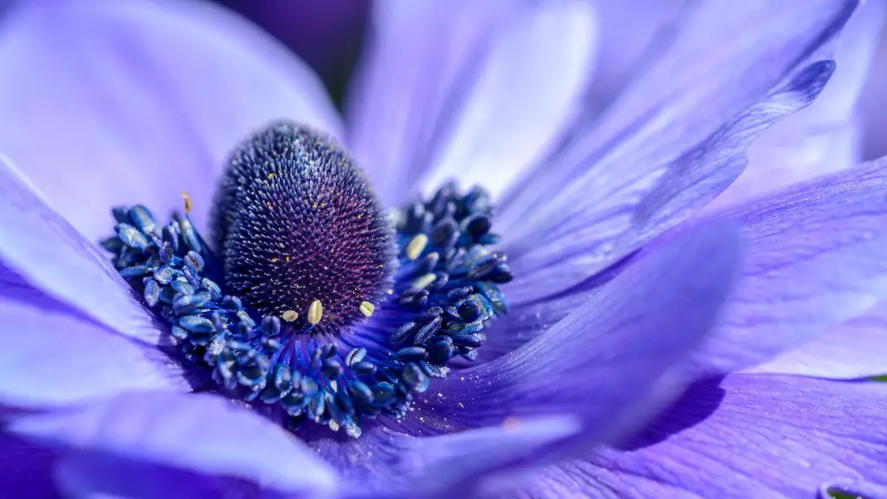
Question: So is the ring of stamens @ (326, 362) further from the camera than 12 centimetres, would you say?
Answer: No

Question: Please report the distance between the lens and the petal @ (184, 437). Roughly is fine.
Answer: 7 centimetres

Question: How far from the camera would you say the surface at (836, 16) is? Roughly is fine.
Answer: 9 centimetres

